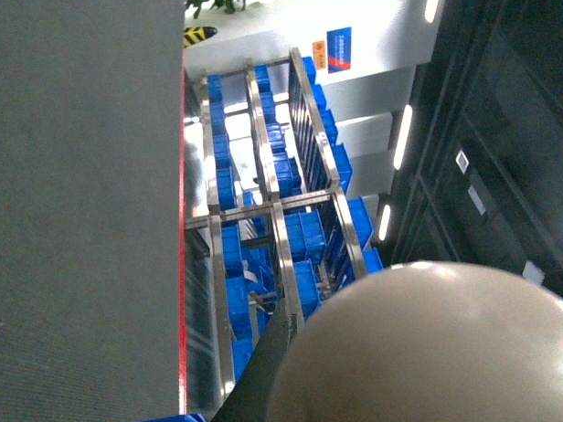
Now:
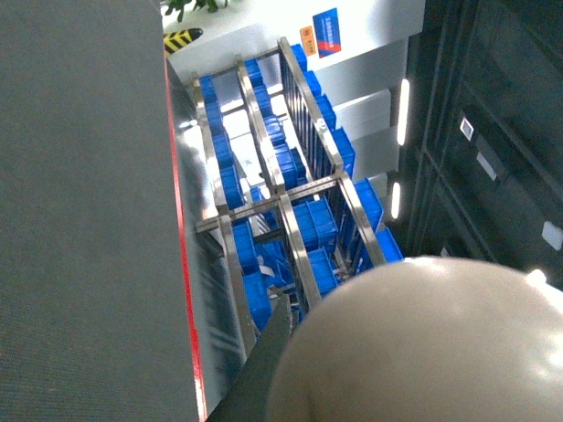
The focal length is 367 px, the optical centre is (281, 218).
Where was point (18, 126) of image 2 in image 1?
[44, 95]
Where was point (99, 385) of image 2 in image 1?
[90, 368]
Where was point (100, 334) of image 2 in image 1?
[97, 317]
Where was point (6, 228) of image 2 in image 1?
[22, 196]
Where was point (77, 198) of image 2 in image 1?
[90, 176]
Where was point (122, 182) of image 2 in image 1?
[133, 166]
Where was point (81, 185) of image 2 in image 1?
[95, 164]
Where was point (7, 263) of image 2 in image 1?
[19, 231]
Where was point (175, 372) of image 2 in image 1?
[162, 365]
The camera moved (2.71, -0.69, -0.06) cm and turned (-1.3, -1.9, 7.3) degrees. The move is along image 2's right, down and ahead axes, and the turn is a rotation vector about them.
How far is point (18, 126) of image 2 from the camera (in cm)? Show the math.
In image 1: (44, 95)
Lens distortion: small
With the camera's turn undone = (44, 95) rotated by (1.3, 1.9, -7.3) degrees = (45, 118)
Disparity in x = 45 − 18 = 27 px
Pixels from centre = 45 − 281 = -236 px
Depth = (focal length × move right − pixels from centre × move ahead) ÷ disparity = (367 × 2.71 − (-236) × (-0.06)) ÷ 27 = (994.57 − 14.16) ÷ 27 = 980.41 ÷ 27 = 36.3 cm
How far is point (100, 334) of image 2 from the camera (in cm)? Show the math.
In image 1: (97, 317)
Lens distortion: small
With the camera's turn undone = (97, 317) rotated by (1.3, 1.9, -7.3) degrees = (126, 328)
Disparity in x = 126 − 100 = 26 px
Pixels from centre = 126 − 281 = -155 px
Depth = (focal length × move right − pixels from centre × move ahead) ÷ disparity = (367 × 2.71 − (-155) × (-0.06)) ÷ 26 = (994.57 − 9.3) ÷ 26 = 985.27 ÷ 26 = 37.9 cm
